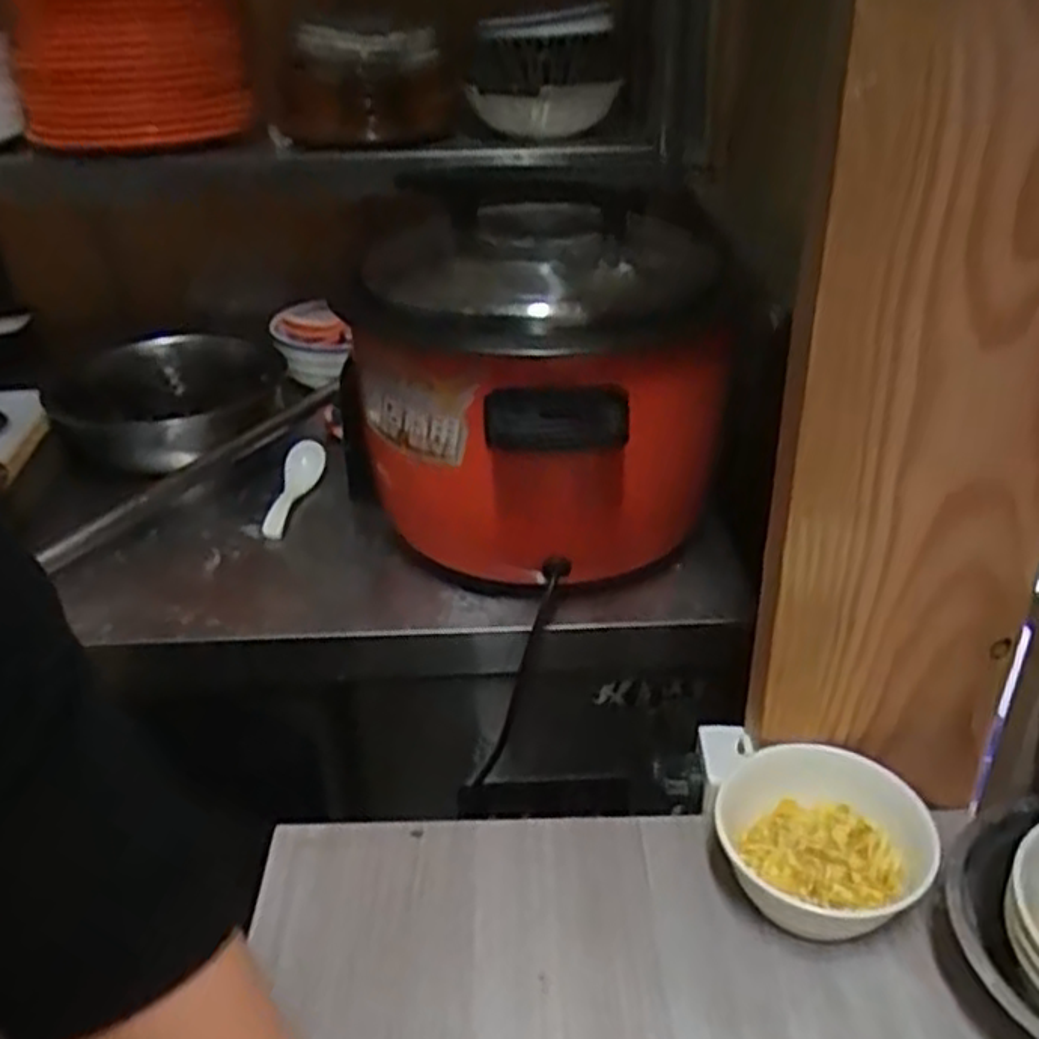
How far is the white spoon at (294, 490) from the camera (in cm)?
94.0
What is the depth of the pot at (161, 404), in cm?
103.2
